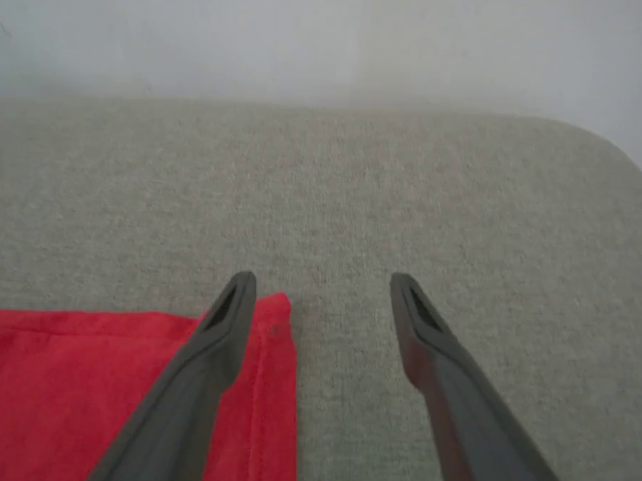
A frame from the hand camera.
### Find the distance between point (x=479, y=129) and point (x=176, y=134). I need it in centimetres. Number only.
22.7

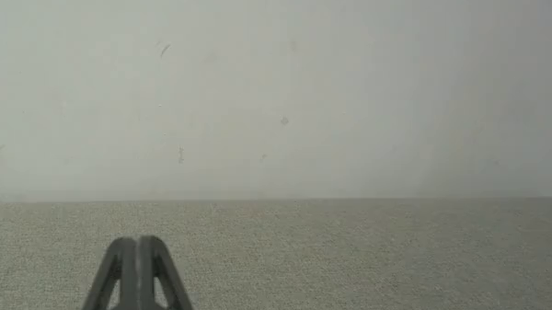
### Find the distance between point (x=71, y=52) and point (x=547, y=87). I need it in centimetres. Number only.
59.8

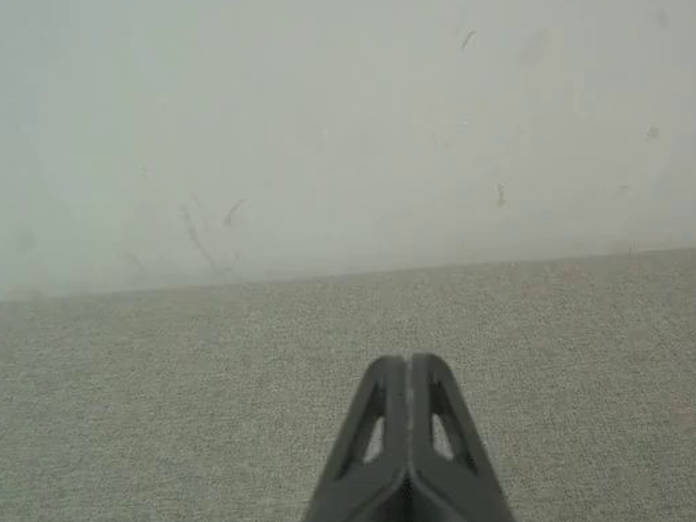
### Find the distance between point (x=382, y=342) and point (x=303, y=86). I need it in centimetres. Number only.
24.0

